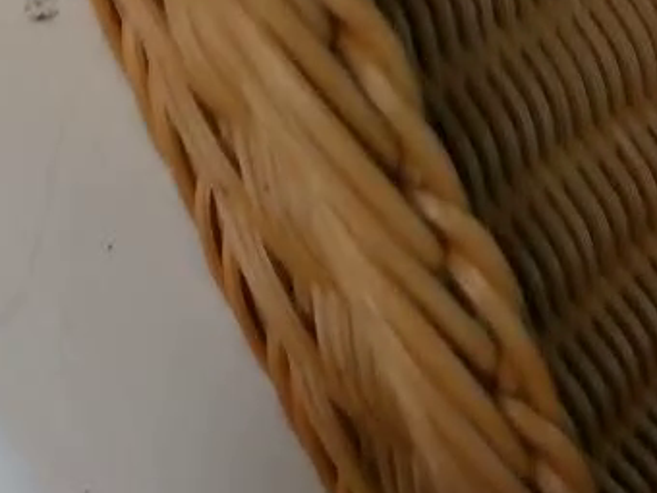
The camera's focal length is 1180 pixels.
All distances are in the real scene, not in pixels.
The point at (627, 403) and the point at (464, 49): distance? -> 74 mm
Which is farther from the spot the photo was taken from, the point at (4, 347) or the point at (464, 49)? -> the point at (464, 49)
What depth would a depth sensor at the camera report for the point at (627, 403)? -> 226 mm
